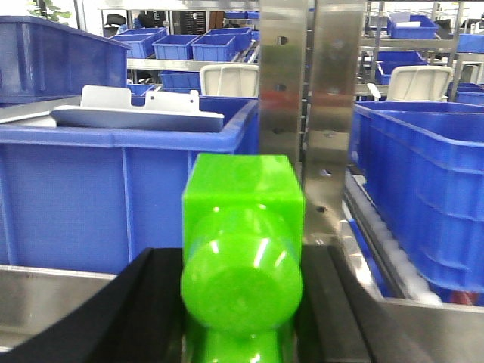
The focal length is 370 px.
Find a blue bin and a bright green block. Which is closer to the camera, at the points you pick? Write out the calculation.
Blue bin: at (49, 60), depth ≈ 79.4 cm
Bright green block: at (244, 200), depth ≈ 9.2 cm
Compare the depths: 9.2 < 79.4
Answer: bright green block
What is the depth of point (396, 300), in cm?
41.1
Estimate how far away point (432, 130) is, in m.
0.78
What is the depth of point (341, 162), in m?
0.46
